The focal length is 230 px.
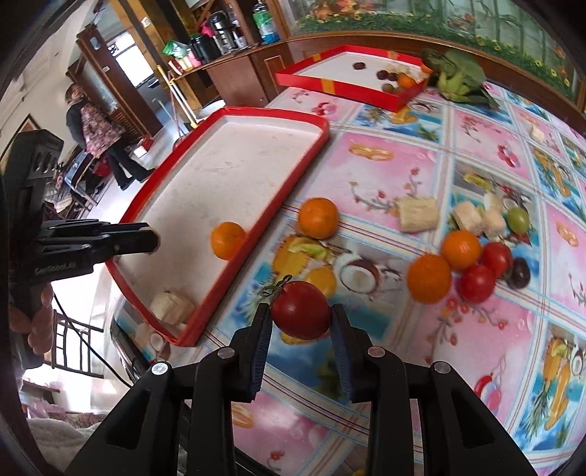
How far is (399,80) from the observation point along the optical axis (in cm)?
26.6

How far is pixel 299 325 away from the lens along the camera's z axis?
0.10 m

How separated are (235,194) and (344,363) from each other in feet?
0.72

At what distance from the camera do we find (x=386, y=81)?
30.8 centimetres

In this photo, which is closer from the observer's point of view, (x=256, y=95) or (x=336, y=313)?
(x=336, y=313)

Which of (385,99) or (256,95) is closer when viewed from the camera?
(385,99)

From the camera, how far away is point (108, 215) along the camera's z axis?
1923mm

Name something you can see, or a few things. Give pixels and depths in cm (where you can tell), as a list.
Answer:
- green fruit (517, 219)
- red tomato (301, 309): 10.4 cm
- dark plum (519, 273)
- person (99, 136)

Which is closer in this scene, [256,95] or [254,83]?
[254,83]

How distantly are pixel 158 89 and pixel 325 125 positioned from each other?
4.24 m

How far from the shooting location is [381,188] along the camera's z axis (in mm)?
212

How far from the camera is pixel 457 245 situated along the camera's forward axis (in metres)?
0.14

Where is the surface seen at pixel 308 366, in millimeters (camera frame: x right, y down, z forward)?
(8, 87, 155)

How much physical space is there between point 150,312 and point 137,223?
3.53 inches

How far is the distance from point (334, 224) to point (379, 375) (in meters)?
0.14

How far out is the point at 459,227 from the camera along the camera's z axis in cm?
17.1

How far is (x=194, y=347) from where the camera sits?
182 mm

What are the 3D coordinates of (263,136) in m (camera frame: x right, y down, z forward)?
(-0.051, -0.164, 0.287)
